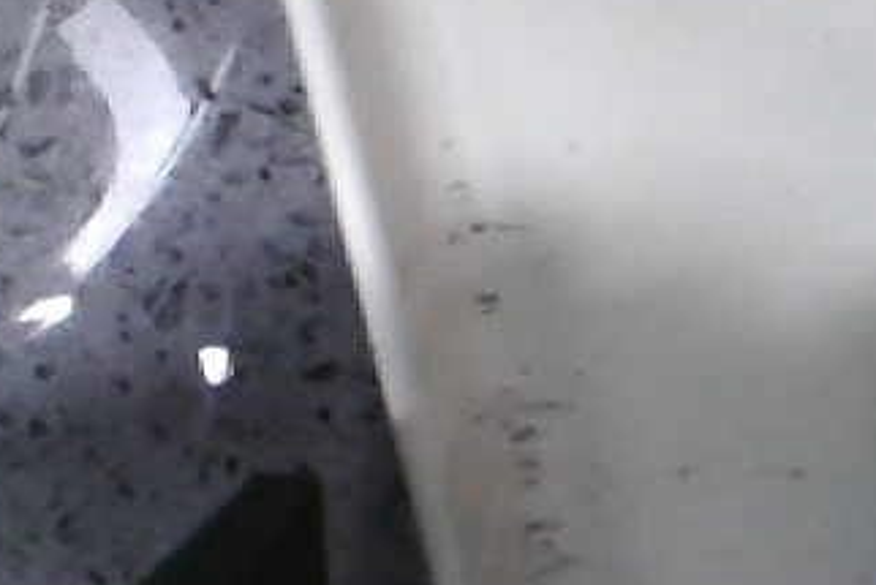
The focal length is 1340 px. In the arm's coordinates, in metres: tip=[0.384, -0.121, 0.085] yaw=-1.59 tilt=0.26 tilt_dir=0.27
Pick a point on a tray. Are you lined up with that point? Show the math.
Tray: pixel (684, 104)
Going straight down, the gripper lands at: (634, 500)
Gap right in the picture ~ 0.004 m
Gap up in the picture ~ 0.038 m
Picture right, in the arm's axes = (cos(yaw), sin(yaw)) = (cos(-1.59), sin(-1.59)) = (-0.019, -1.000)
Picture up, in the arm's axes = (-sin(yaw), cos(yaw)) = (1.000, -0.019)
Move = gap right * picture right + gap up * picture up = 0.004 * (-0.019, -1.000) + 0.038 * (1.000, -0.019) = (0.038, -0.005) m
Target = tip + move = (0.384, -0.121) + (0.038, -0.005) = (0.422, -0.126) m
Length of the move = sqrt(0.038**2 + (-0.005)**2) = 0.038 m
Lined up (within 0.02 m)? 0.038 >= 0.02, so no
